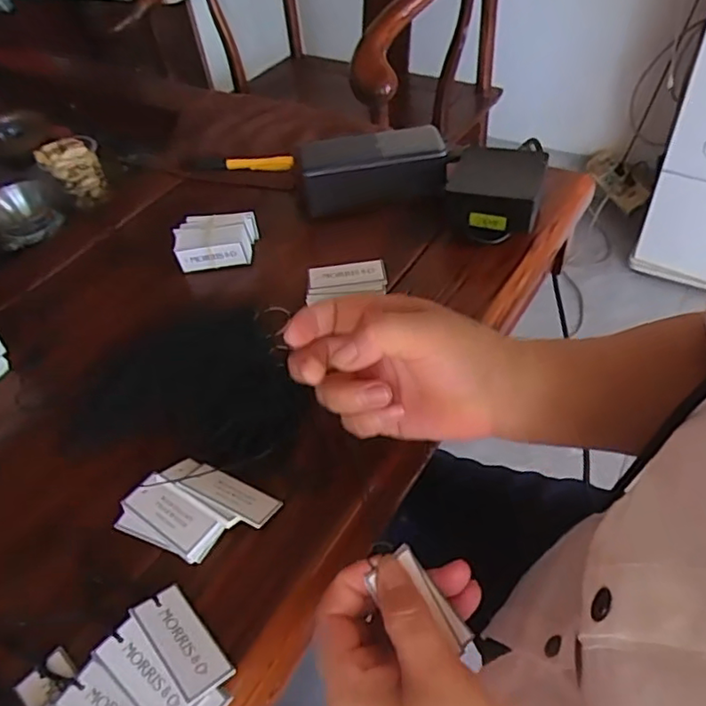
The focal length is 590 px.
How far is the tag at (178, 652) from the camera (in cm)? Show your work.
Edges: (156, 596), (213, 690)
True size ~ 5.4 cm
Size in pixels = sqrt((213 - 156)**2 + (690 - 596)**2) = 110 px
Depth = focal length * true size / size in pixels = 590 * 5.4 / 110 = 29.0 cm
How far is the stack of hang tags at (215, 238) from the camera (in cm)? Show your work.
Edges: (173, 245), (259, 238)
True size ~ 7.4 cm
Size in pixels = sqrt((259 - 173)**2 + (245 - 238)**2) = 86 px
Depth = focal length * true size / size in pixels = 590 * 7.4 / 86 = 50.8 cm
